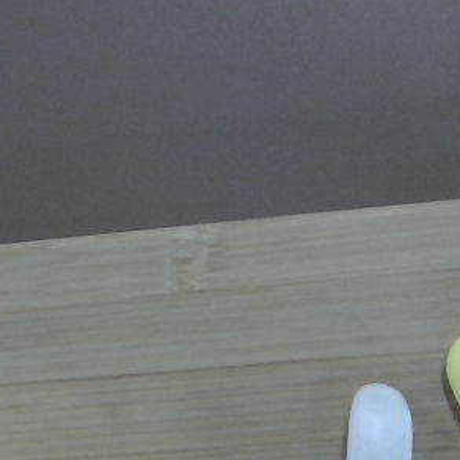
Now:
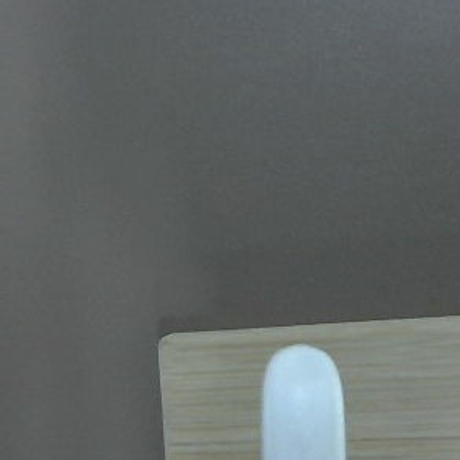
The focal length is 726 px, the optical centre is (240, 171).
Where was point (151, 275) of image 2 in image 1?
out of view
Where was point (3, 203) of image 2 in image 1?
out of view
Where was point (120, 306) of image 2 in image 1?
out of view
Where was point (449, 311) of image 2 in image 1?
[110, 229]
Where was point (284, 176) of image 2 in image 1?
out of view
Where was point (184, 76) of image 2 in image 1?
out of view
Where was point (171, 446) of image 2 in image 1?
out of view
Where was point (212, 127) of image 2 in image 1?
out of view
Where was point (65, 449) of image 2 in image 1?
out of view
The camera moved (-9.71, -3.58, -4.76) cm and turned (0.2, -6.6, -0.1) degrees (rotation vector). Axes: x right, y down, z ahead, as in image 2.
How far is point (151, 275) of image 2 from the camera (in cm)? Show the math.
Same point in image 1: out of view, so can't triangulate
Depth ≈ 31.1 cm
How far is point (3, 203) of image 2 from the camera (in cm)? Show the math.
Same point in image 1: out of view, so can't triangulate
Depth ≈ 32.8 cm
